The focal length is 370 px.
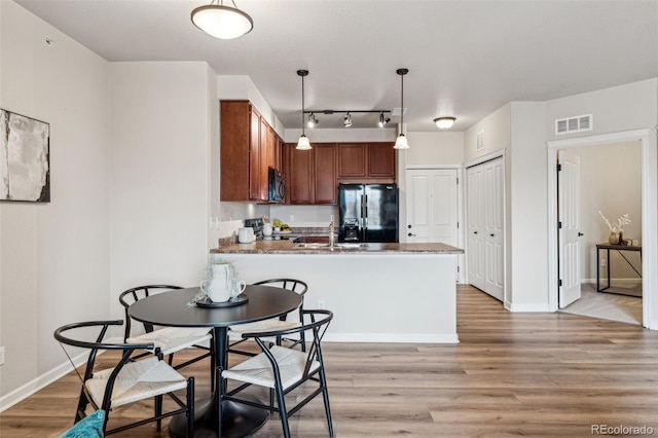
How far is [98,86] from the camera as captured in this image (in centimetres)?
323

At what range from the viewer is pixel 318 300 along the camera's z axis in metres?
3.55

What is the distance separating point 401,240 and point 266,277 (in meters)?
2.91

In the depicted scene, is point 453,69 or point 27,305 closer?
point 27,305

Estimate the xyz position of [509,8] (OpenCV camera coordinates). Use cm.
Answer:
(123, -144, 250)

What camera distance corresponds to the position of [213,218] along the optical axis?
3.53 meters

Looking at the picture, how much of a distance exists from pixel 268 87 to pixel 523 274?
381 cm

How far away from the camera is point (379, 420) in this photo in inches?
85.4

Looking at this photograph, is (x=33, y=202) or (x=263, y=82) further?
(x=263, y=82)

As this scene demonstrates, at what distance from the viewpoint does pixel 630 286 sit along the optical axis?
5.91 metres

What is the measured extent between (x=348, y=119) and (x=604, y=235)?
491 cm

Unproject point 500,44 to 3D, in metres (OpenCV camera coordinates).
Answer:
(1.42, -1.45, 3.04)

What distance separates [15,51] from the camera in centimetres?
240

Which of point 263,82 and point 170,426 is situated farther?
point 263,82

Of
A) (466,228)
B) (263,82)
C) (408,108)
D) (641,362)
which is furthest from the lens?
(466,228)

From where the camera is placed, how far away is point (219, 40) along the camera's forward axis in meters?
2.96

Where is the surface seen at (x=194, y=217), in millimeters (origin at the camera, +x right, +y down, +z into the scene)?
(-1232, -14, 3357)

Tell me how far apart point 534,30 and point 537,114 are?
2051 mm

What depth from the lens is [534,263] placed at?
15.0 feet

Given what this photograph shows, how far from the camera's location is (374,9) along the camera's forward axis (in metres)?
2.50

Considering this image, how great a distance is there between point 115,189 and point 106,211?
0.21m

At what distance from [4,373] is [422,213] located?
548 cm

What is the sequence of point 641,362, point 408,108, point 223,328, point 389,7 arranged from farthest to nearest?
point 408,108 > point 641,362 > point 389,7 > point 223,328
